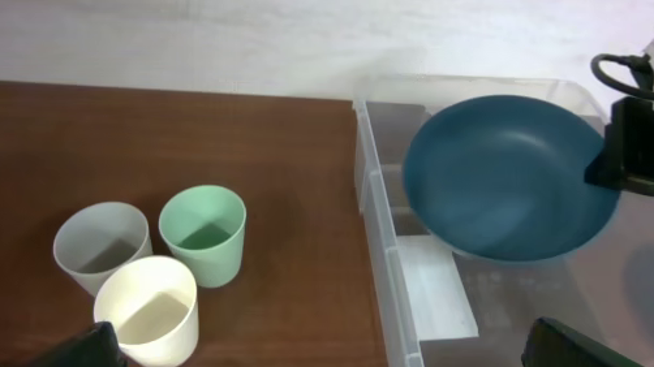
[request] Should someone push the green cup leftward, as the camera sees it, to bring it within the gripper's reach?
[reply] no
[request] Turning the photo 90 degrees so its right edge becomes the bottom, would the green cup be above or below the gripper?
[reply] above
